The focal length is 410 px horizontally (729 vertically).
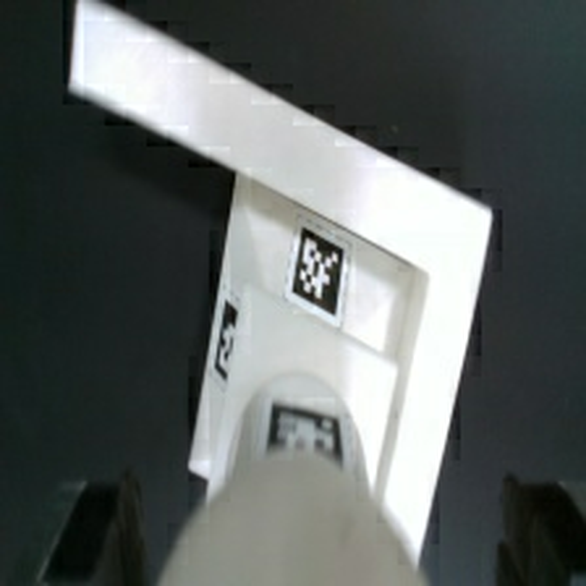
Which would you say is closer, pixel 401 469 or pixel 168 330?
pixel 401 469

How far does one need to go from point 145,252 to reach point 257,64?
74mm

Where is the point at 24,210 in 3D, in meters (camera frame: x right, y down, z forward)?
(-0.130, -0.021, 0.198)

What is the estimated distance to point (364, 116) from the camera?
0.190 meters

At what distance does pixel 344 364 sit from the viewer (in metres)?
0.138

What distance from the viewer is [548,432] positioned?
20.5cm

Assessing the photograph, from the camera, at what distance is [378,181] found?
0.165 metres

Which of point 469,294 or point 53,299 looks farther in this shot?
point 53,299

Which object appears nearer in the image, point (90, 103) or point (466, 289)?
point (466, 289)

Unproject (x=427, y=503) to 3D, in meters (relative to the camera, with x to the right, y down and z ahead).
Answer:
(0.056, 0.052, 0.178)

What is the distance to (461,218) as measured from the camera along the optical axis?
0.167 meters

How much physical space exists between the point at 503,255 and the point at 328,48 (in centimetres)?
9.9

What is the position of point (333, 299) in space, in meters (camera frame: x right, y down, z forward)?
(0.016, 0.003, 0.182)

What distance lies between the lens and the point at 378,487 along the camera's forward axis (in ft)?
0.603

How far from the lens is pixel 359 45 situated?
0.614 ft

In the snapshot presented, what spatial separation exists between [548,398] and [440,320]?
0.244 ft

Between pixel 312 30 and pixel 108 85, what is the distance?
0.087 meters

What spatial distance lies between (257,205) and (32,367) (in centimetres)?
12.4

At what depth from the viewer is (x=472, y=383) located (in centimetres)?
20.3

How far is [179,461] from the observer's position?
8.26 inches

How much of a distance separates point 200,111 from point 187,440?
96 mm
